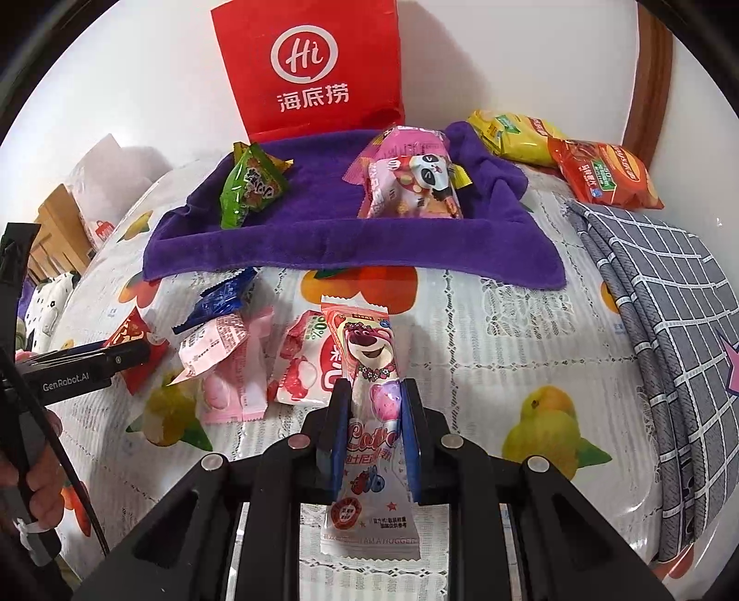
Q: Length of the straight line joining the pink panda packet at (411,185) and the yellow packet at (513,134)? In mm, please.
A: 218
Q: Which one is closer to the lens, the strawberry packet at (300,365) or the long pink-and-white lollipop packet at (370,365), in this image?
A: long pink-and-white lollipop packet
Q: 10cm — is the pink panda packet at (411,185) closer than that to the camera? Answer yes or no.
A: No
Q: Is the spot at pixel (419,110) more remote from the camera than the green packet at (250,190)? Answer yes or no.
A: Yes
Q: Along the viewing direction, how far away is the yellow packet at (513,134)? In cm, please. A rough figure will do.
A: 28
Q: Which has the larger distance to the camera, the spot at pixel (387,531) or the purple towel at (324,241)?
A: purple towel at (324,241)
